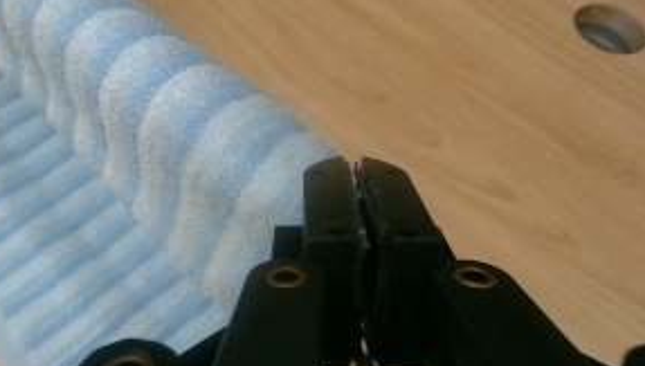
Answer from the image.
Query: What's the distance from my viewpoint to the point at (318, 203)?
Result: About 91 millimetres.
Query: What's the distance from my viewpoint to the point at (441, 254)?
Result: About 79 millimetres.
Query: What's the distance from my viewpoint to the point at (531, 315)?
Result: About 66 millimetres.
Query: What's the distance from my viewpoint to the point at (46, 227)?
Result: About 237 millimetres.
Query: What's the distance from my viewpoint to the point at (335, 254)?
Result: About 80 millimetres.
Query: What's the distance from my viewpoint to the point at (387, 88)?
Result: About 299 millimetres.
